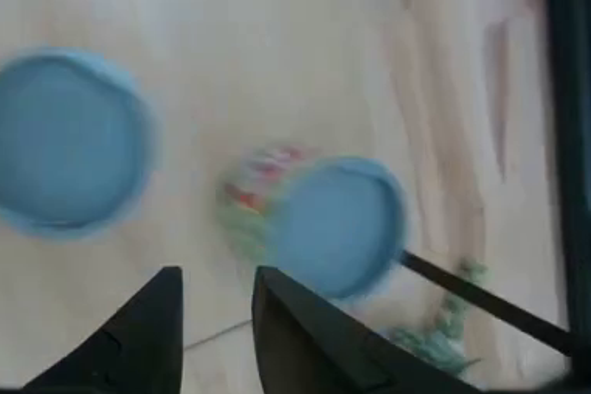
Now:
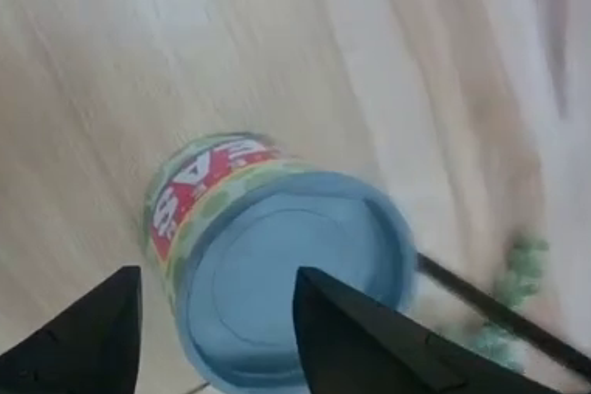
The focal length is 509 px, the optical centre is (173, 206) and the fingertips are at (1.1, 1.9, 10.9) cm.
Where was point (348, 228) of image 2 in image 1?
[365, 205]
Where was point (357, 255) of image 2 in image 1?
[369, 226]
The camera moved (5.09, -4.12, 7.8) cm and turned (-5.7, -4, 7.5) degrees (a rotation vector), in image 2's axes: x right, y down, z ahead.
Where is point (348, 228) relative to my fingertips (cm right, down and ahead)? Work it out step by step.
Match in image 1: (365, 205)
Lens distortion: small
With the camera's turn undone = (365, 205) rotated by (5.7, 4, -7.5) degrees = (403, 125)
Disparity in y = 125 - 228 = -103 px
Pixels from centre = 125 - 206 = -81 px
Depth = (focal length * move down - pixels from centre * move ahead) / disparity = (509 * (-4.12) - (-81) * 7.8) / (-103) = (-2097.08 - (-631.8)) / (-103) = -1465.28 / (-103) = 14.2 cm
Right of the camera = (x - centre x) * depth / focal length = (348 - 173) * 14.2 / 509 = 4.9 cm
Down from the camera = (y - centre y) * depth / focal length = (228 - 206) * 14.2 / 509 = 0.6 cm
From the fingertips = (right, down, depth) - fingertips = (4.9, 0.6, 14.2) - (1.1, 1.9, 10.9) = (3.8, -1.3, 3.3) cm
If I closed now, would that point be between the fingertips? no
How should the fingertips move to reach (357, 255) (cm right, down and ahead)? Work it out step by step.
Match in image 1: (369, 226)
Lens distortion: small
With the camera's turn undone = (369, 226) rotated by (5.7, 4, -7.5) degrees = (409, 146)
Disparity in y = 146 - 255 = -109 px
Pixels from centre = 146 - 206 = -60 px
Depth = (focal length * move down - pixels from centre * move ahead) / disparity = (509 * (-4.12) - (-60) * 7.8) / (-109) = (-2097.08 - (-468)) / (-109) = -1629.08 / (-109) = 14.9 cm
Right of the camera = (x - centre x) * depth / focal length = (357 - 173) * 14.9 / 509 = 5.4 cm
Down from the camera = (y - centre y) * depth / focal length = (255 - 206) * 14.9 / 509 = 1.4 cm
From the fingertips = (right, down, depth) - fingertips = (5.4, 1.4, 14.9) - (1.1, 1.9, 10.9) = (4.3, -0.5, 4.0) cm
If I closed now, would that point be between the fingertips? no
